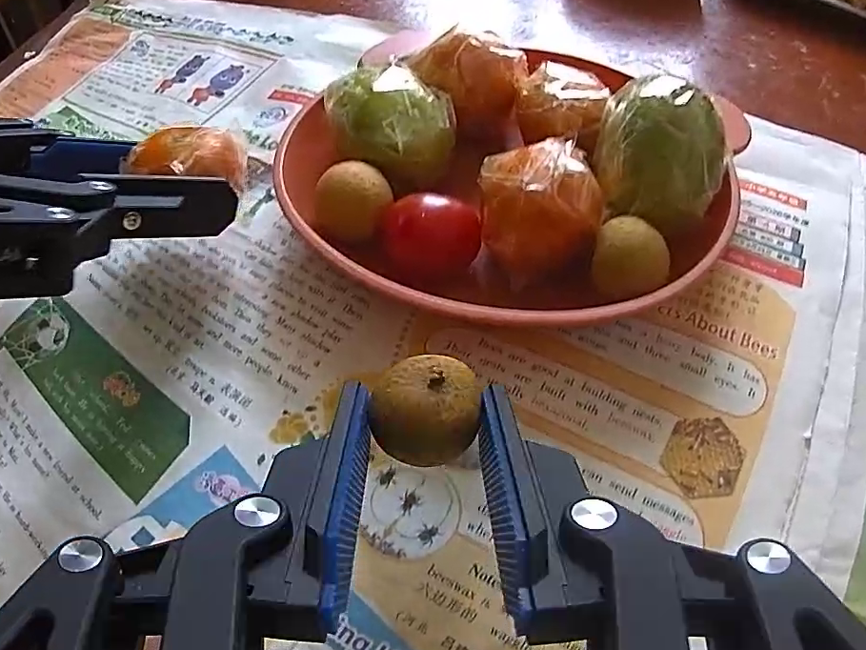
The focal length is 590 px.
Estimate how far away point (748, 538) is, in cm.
12.1
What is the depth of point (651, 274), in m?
0.147
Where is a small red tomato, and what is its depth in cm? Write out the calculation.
Pixel: (432, 237)
Opposite edges: (381, 236), (480, 236)
Span in pixels = 480 - 381 = 99 px
Physical span ≈ 3.0 cm
Distance from the camera = focal length * physical span / span in pixels = 590 * 3.0 / 99 = 17.9 cm
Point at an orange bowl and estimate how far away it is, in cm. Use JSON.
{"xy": [311, 126], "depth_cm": 21.4}
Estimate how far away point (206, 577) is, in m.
0.061
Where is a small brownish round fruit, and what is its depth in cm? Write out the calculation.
Pixel: (421, 410)
Opposite edges: (424, 355), (424, 466)
Span in pixels = 466 - 355 = 111 px
Physical span ≈ 2.3 cm
Distance from the camera = focal length * physical span / span in pixels = 590 * 2.3 / 111 = 12.2 cm
